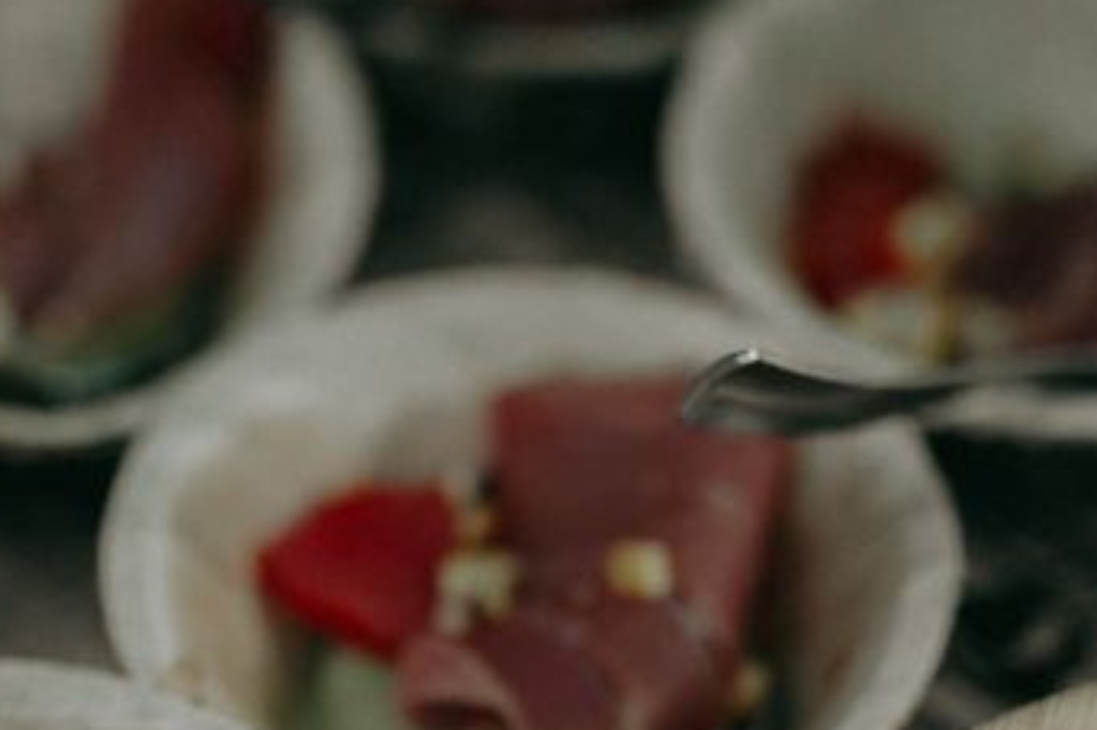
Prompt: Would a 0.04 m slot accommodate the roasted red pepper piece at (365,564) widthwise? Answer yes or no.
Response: Yes.

